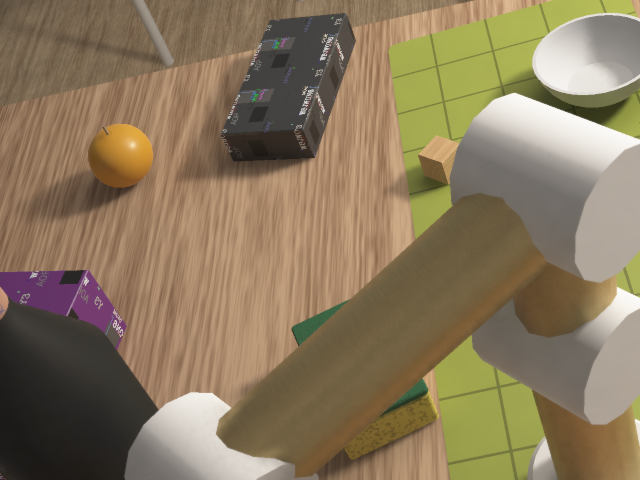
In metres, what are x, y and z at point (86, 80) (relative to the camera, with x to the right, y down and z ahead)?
(-0.613, -0.419, 2.963)

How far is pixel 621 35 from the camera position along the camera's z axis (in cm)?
98.6

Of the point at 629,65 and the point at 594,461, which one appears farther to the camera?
the point at 629,65

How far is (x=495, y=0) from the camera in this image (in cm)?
111.2

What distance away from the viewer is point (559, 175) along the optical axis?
0.499 metres

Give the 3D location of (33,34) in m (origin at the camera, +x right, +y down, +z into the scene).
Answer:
(-0.814, -0.584, 3.208)

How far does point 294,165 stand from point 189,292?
16.0 centimetres

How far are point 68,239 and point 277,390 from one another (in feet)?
1.853

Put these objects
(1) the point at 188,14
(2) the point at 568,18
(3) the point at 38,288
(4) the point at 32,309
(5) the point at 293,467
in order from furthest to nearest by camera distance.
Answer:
1. (1) the point at 188,14
2. (2) the point at 568,18
3. (3) the point at 38,288
4. (4) the point at 32,309
5. (5) the point at 293,467

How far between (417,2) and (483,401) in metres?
2.075

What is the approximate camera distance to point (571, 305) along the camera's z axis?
551 millimetres

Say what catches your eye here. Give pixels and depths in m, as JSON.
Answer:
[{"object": "box", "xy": [290, 89], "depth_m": 1.054}]

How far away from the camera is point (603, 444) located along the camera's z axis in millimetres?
632

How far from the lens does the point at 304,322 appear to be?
2.787 ft

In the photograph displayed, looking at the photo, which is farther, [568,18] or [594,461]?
[568,18]

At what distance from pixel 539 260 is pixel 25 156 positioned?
0.775 meters

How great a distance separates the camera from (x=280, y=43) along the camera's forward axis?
1109 mm

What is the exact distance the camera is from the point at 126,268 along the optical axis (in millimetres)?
1010
